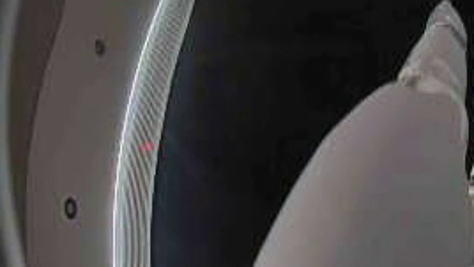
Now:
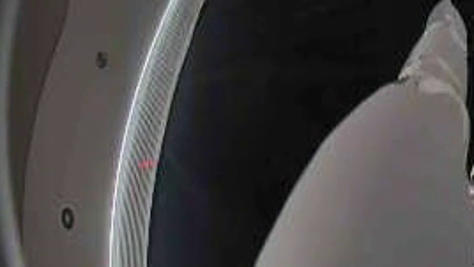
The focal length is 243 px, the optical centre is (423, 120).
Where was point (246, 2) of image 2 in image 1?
out of view
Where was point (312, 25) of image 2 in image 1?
[310, 1]
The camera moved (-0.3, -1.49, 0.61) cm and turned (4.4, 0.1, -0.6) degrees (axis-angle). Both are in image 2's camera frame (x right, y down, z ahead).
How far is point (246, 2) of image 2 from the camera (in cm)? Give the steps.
Same point in image 1: out of view, so can't triangulate
Estimated depth ≈ 108.9 cm
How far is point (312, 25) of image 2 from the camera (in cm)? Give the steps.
Same point in image 1: (310, 1)
Lens distortion: too large to triangulate
Estimated depth ≈ 93.0 cm
